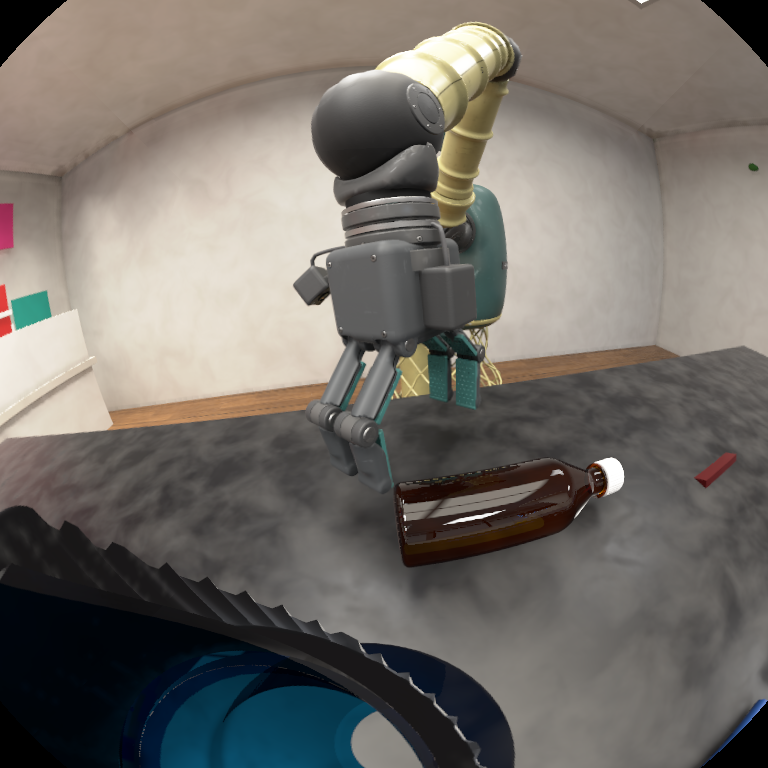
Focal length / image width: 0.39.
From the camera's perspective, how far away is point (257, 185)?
229.0cm

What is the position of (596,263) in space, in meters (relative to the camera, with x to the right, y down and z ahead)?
(2.696, -1.529, 2.927)

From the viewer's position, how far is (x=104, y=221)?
204.8 centimetres

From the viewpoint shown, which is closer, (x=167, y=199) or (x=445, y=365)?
(x=445, y=365)

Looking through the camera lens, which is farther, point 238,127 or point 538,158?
point 538,158

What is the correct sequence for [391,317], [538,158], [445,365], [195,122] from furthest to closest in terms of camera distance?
[538,158] > [195,122] > [445,365] > [391,317]

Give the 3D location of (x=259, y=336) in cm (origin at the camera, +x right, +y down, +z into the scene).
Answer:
(-128.4, -49.0, 288.9)

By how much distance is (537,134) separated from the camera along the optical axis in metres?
2.259

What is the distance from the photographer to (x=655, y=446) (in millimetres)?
212

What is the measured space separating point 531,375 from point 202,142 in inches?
167.92

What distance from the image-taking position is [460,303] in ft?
0.527

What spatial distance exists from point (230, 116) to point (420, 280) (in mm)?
3572

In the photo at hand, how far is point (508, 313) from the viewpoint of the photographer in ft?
10.118

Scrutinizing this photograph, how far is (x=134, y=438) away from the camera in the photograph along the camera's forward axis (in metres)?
0.317

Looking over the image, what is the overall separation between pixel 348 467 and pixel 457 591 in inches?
4.23

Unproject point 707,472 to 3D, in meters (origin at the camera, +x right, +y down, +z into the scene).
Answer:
(0.303, 0.083, 0.153)

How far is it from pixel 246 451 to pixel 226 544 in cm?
12.4

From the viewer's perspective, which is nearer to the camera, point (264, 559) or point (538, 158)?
point (264, 559)

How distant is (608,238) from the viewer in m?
2.802

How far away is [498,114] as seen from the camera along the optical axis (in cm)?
216.0

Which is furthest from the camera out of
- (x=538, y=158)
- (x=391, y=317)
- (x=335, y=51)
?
(x=538, y=158)

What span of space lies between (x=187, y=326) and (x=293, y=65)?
300.5 centimetres

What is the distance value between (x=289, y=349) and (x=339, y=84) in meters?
3.031
